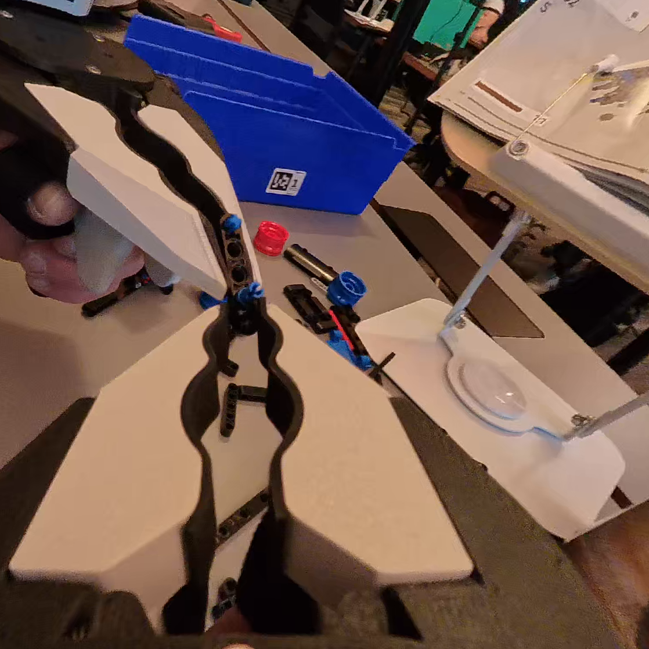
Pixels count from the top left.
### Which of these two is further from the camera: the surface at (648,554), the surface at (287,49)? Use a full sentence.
Of the two, the surface at (648,554) and the surface at (287,49), the farther is the surface at (287,49).

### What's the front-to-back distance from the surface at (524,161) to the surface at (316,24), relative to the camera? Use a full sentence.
Along the optical axis, the surface at (316,24) is offset behind the surface at (524,161) by 2.272 metres.

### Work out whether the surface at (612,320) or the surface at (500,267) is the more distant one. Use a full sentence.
Of the surface at (612,320) and the surface at (500,267), the one with the larger depth is the surface at (612,320).

